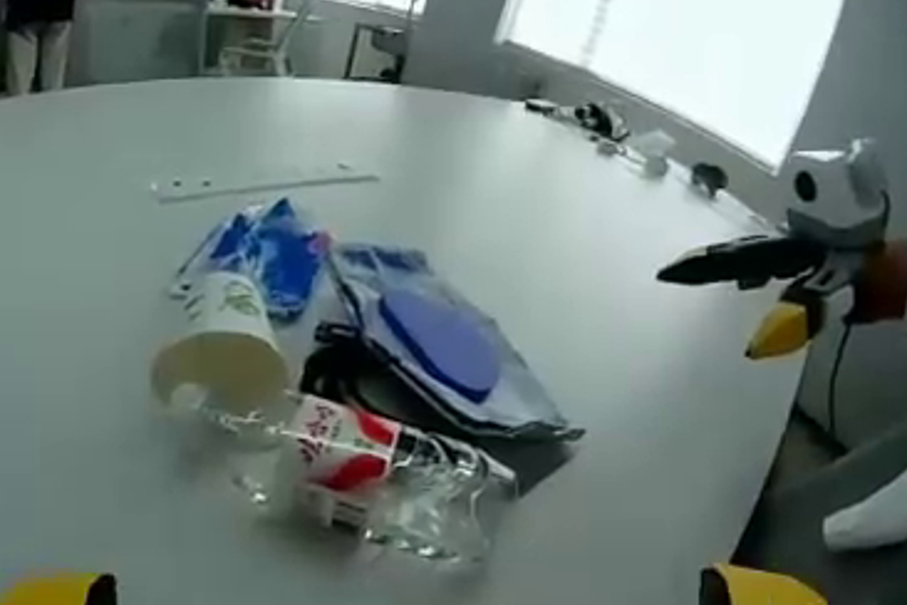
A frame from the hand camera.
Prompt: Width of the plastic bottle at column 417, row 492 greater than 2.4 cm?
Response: yes

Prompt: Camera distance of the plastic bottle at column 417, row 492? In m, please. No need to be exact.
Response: Somewhere near 0.24 m.

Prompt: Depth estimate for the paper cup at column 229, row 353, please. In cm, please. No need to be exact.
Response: Close to 26 cm.

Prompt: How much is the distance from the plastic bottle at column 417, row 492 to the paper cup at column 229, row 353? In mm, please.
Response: It comes to 117 mm.

